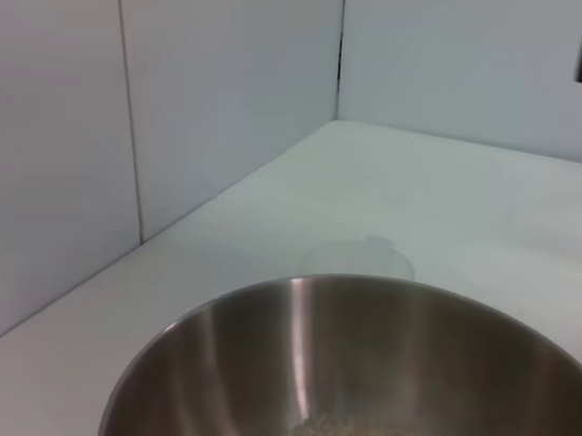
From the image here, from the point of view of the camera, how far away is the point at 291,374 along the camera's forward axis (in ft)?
1.235

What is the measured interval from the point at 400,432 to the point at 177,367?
0.448ft

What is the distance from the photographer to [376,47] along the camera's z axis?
811 mm

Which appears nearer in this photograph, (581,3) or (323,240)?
(323,240)

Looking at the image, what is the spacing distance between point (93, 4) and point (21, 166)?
12.3 centimetres

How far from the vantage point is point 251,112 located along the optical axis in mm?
677

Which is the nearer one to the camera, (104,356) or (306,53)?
(104,356)

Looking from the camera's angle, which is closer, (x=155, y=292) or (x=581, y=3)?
(x=155, y=292)

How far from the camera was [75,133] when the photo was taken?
468 millimetres

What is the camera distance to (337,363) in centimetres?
38.1

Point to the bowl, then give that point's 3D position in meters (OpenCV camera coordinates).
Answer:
(298, 352), at (0.004, 0.078, 0.377)

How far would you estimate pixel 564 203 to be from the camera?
66.1 cm

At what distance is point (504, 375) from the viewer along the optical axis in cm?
34.1

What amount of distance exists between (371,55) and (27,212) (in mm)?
507

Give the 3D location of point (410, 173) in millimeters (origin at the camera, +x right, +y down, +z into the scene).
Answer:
(131, -49, 719)

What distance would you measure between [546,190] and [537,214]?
0.197ft

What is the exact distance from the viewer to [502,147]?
2.599 feet

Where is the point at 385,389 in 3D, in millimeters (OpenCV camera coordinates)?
(55, 100, 379)
